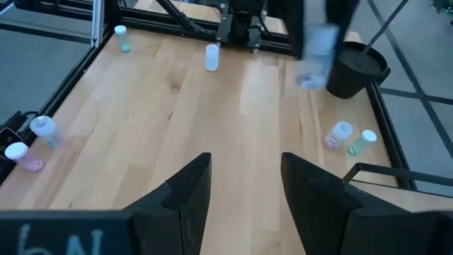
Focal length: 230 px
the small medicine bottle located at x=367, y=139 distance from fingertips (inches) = 16.6
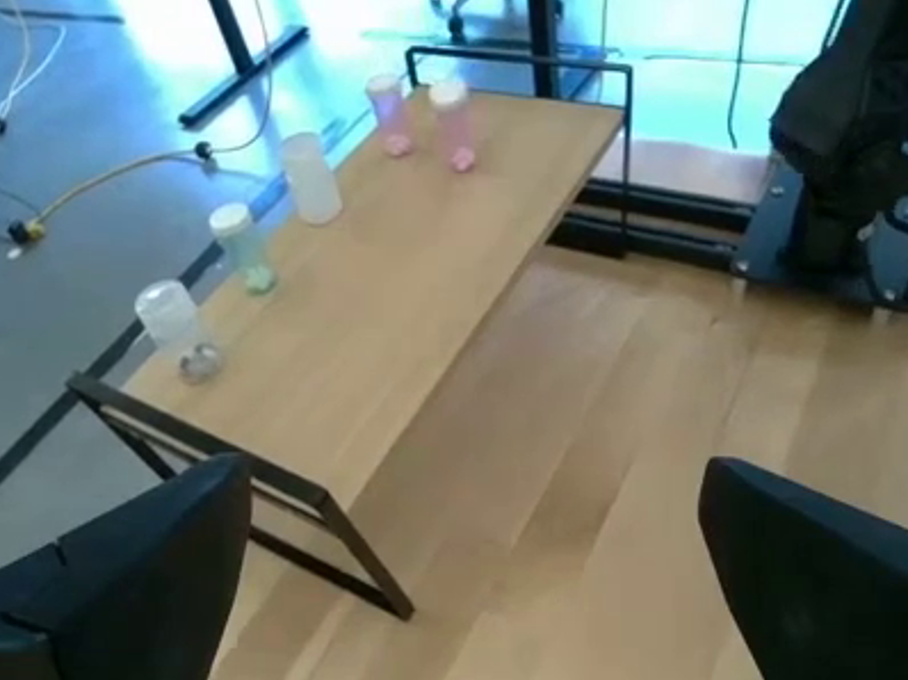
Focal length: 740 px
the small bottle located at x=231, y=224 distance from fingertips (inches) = 15.9
